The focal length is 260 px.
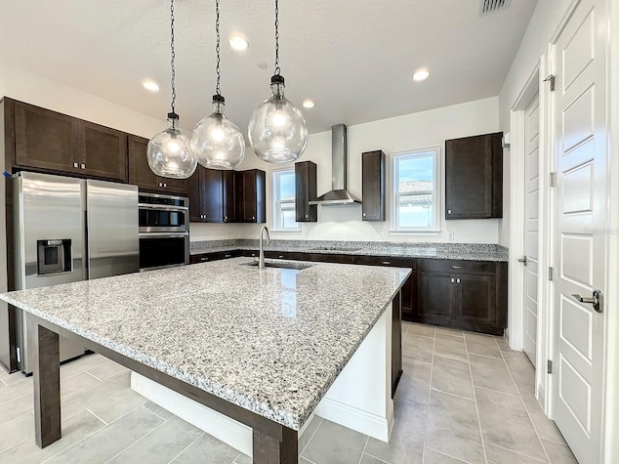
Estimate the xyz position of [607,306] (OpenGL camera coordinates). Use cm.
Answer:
(127, -32, -113)

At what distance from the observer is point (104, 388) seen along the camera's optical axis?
2095mm

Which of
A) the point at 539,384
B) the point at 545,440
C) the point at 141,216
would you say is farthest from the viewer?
the point at 141,216

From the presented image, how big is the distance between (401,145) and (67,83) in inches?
170

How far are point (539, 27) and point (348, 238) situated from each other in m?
3.19

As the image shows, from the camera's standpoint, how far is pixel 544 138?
71.1 inches

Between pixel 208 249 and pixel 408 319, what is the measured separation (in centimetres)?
356

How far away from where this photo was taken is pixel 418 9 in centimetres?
203

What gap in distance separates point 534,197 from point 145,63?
12.8 ft

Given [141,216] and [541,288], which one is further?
[141,216]

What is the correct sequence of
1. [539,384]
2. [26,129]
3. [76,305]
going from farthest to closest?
[26,129]
[539,384]
[76,305]

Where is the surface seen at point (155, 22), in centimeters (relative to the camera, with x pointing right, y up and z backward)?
(-125, 170, -214)

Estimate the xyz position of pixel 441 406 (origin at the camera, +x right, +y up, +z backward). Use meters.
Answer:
(0.92, -1.21, -1.84)

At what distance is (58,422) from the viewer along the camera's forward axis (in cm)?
158

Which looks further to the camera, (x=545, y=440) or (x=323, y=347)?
(x=545, y=440)

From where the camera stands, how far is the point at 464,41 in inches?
93.8

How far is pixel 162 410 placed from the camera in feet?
6.07

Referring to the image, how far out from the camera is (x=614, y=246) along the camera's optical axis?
3.63ft

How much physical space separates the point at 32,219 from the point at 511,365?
4410mm

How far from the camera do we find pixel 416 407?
72.1 inches

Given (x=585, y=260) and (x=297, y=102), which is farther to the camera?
(x=297, y=102)

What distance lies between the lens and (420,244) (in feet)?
12.9

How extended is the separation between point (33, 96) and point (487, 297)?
5.43 metres
